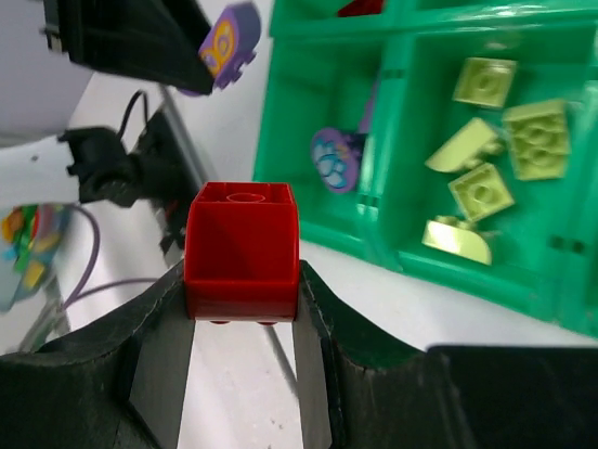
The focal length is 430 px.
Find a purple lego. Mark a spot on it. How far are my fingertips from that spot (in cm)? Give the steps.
Where the fingertips would meet: at (244, 267), depth ≈ 14.9 cm
Purple lego: at (231, 42), depth ≈ 24.0 cm
Forward = object depth − fingertip depth = 24.0 − 14.9 = 9.1 cm
Right of the fingertips ≈ -1.1 cm
Down from the fingertips ≈ -11.5 cm
Straight-line distance = √(forward² + right² + down²) = √(9.1² + (-1.1)² + (-11.5)²) = 14.7 cm
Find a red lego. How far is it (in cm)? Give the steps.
Position in the image: (243, 228)
Opposite edges: (185, 252), (298, 252)
Size in pixels = 298 − 185 = 113 px
Actual size ≈ 3.3 cm
Distance from the camera = focal length × actual size ÷ size in pixels = 430 × 3.3 ÷ 113 = 12.6 cm
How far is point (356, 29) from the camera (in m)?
0.304
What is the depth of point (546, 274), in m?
0.233
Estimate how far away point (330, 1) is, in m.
0.394
